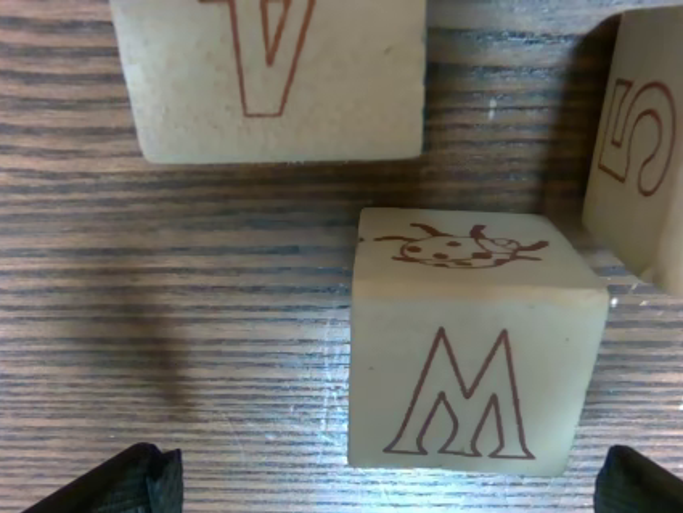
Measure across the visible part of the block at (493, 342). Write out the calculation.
Real size ≈ 3.0 cm
Endpoints: (353, 335), (597, 348)
Size in the image = √((597 − 353)² + (348 − 335)²) = 244 px
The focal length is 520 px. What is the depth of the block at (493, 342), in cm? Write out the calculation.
Depth = focal length × real size / size in the image = 520 × 3.0 / 244 = 6.4 cm
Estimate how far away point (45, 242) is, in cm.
9.3
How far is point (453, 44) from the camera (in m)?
0.076
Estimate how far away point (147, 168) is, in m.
0.086
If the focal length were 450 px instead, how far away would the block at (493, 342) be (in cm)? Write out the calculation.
Depth = focal length × real size / size in the image = 450 × 3.0 / 244 = 5.5 cm
